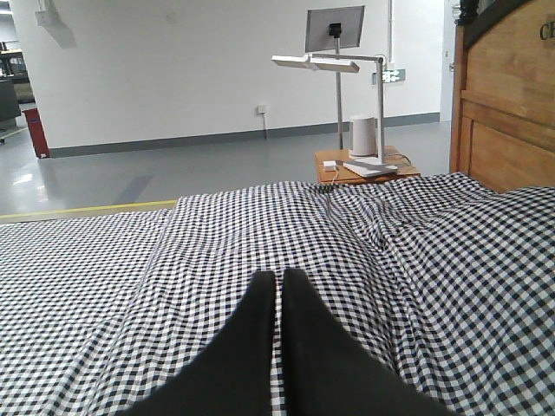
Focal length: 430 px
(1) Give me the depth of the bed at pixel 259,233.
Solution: 110 centimetres.
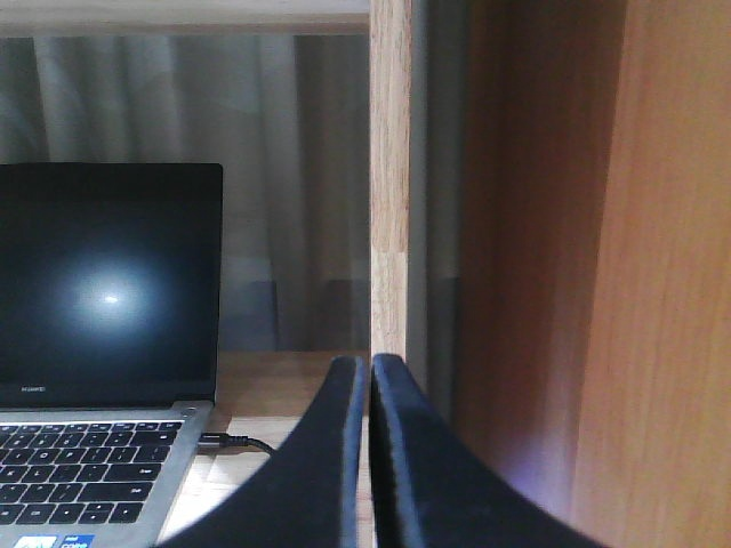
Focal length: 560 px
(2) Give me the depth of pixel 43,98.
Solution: 63 centimetres.
